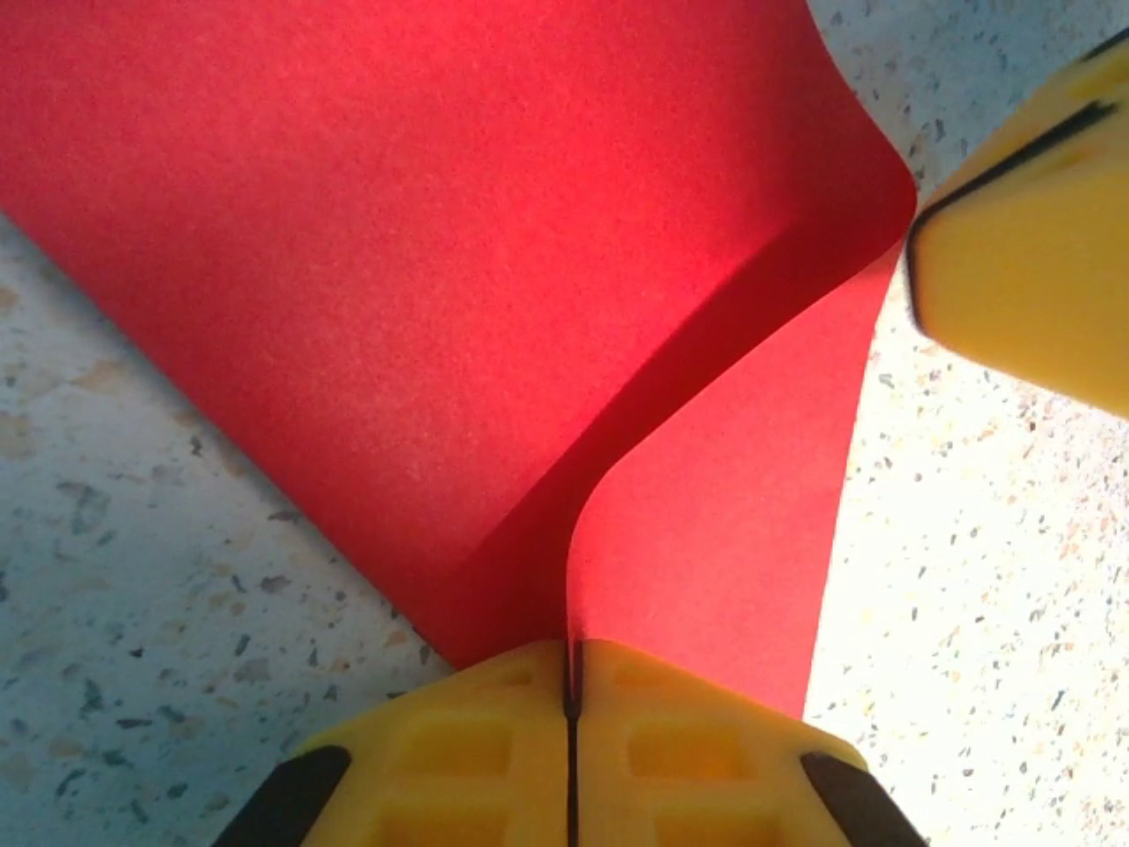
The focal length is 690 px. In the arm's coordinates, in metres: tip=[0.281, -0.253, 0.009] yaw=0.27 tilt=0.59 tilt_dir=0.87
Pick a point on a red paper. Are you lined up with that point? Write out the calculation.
Red paper: pixel (436, 246)
Spot straight below the gripper: (568, 670)
Error right in the image ≈ -0.018 m
Error up in the image ≈ 0.056 m
Image right, in the arm's axes = (cos(yaw), sin(yaw)) = (cos(0.27), sin(0.27)) = (0.964, 0.267)
Image up, in the arm's axes = (-sin(yaw), cos(yaw)) = (-0.267, 0.964)
Move = error right × image right + error up × image up = -0.018 × (0.964, 0.267) + 0.056 × (-0.267, 0.964) = (-0.032, 0.049) m
Target = tip + move = (0.281, -0.253) + (-0.032, 0.049) = (0.249, -0.204) m
Length of the move = √((-0.032)² + 0.049²) = 0.059 m
Lined up (within 0.02 m)? 0.059 ≥ 0.02, so no
